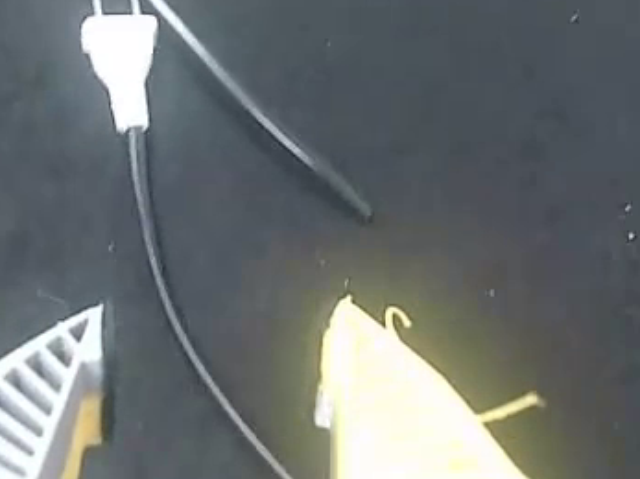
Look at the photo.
<question>depth from camera for the loose plug at [120, 63]
(in inches) Format: JSON</question>
<answer>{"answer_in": 9.8}</answer>
<question>please estimate depth for the surface at [262, 80]
(in inches) Format: JSON</question>
<answer>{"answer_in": 10.7}</answer>
<question>Tell me the distance between the camera and the surface at [515, 56]. (in inches) Format: JSON</question>
<answer>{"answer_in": 11.8}</answer>
<question>Checking: how far is the surface at [279, 216] from my camera right now (inches)? Format: JSON</question>
<answer>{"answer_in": 9.9}</answer>
<question>quick q: the surface at [229, 327] farther from cam than the surface at [626, 186]? Format: JSON</question>
<answer>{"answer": false}</answer>
<question>Check if the surface at [139, 30] is closer to camera than the surface at [6, 297]. Format: JSON</question>
<answer>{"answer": false}</answer>
